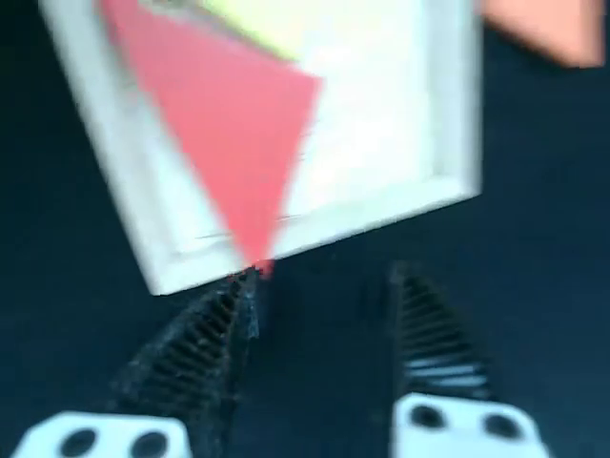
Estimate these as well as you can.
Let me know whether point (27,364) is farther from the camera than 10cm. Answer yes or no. yes
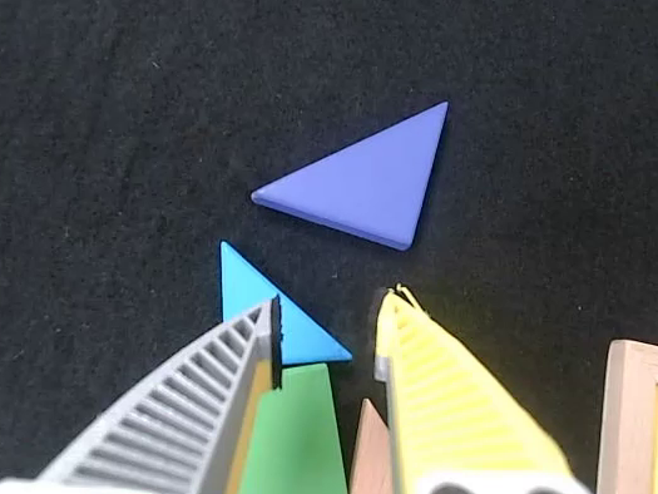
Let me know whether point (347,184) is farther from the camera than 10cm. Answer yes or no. yes
